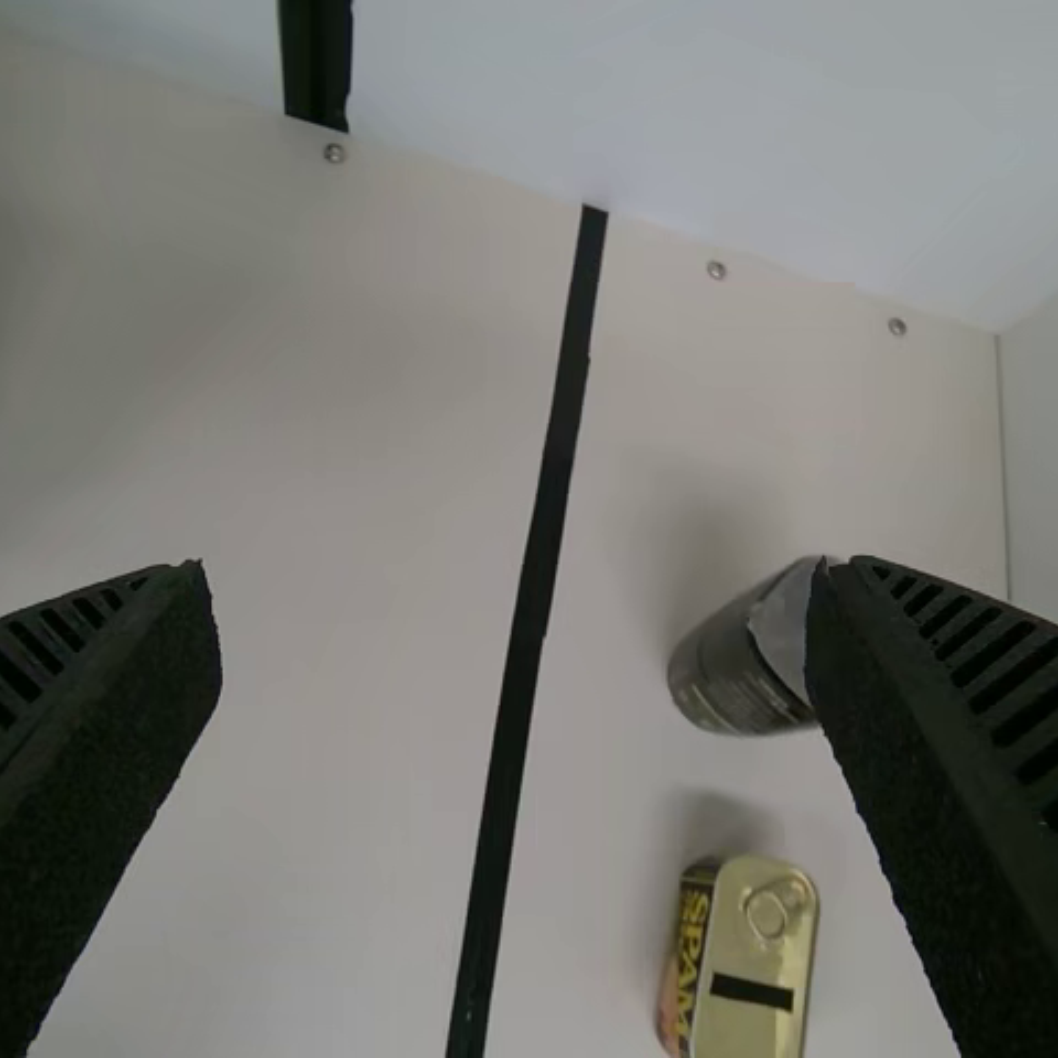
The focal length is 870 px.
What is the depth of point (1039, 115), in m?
0.471
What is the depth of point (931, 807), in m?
0.078
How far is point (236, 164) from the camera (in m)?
0.512
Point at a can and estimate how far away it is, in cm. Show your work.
Location: (746, 909)
Endpoints: (672, 951), (810, 968)
Size in pixels = sqrt((810 - 672)^2 + (968 - 951)^2) = 139 px
True size: about 6.5 cm
Distance = focal length * true size / size in pixels = 870 * 6.5 / 139 = 40.7 cm
